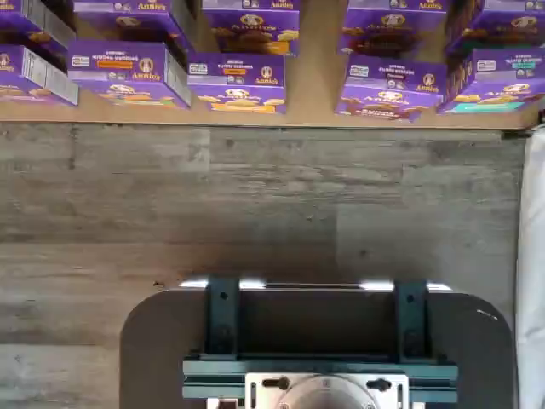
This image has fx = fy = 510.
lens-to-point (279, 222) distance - 100 centimeters
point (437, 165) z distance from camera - 98 centimeters
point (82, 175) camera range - 101 centimeters
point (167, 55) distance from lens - 75 centimeters
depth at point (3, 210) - 101 centimeters
